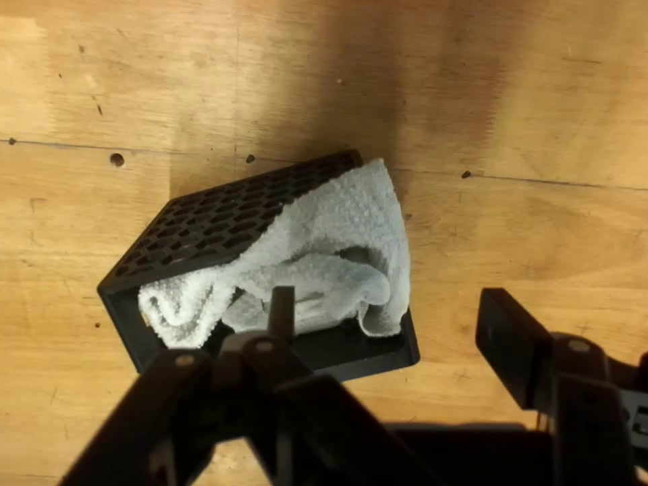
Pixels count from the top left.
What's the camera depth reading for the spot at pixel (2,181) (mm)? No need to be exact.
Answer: 330 mm.
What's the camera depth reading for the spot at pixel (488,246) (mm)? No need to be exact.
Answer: 363 mm.
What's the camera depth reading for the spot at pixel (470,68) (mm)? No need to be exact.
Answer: 315 mm.
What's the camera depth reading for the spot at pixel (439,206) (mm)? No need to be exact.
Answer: 349 mm.
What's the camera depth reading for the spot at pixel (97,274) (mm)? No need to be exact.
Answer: 360 mm.
